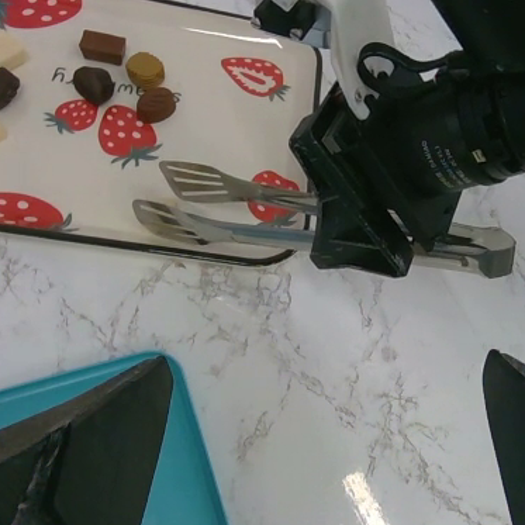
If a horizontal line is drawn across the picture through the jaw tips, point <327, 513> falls below it.
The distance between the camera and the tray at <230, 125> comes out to 0.486 metres.
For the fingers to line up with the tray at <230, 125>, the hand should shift 0.086 metres to the left.
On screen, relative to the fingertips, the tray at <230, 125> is higher.
